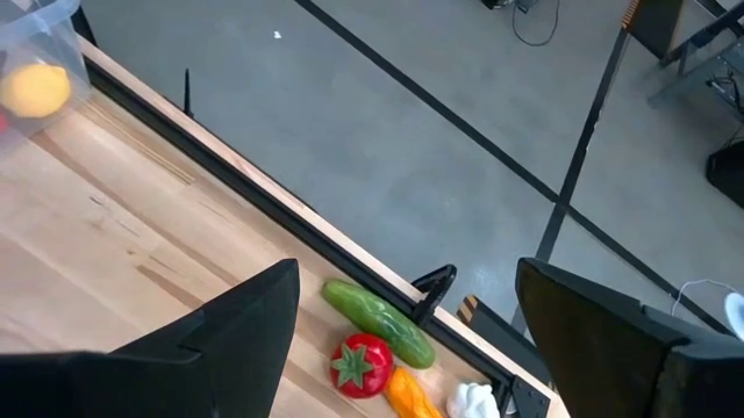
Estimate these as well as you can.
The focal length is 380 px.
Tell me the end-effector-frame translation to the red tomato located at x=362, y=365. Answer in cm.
Left 2.9 cm, down 23.5 cm, forward 21.6 cm
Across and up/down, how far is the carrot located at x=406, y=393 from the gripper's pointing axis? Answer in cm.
Right 1.9 cm, down 29.3 cm
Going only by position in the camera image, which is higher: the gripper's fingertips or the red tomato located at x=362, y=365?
The gripper's fingertips
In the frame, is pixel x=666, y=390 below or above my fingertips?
Below
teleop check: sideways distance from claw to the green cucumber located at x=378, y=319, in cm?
Left 1.3 cm
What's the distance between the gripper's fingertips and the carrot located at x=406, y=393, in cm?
37.6 cm
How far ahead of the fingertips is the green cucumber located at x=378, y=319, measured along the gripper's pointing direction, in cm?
27.7 cm
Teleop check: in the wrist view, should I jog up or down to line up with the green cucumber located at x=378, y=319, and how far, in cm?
Down 22.4 cm
